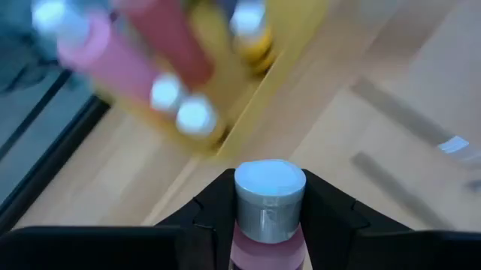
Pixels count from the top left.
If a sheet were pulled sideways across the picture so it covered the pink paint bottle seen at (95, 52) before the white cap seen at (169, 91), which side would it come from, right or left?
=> left
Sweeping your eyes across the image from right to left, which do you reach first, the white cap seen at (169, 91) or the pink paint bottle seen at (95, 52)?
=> the white cap
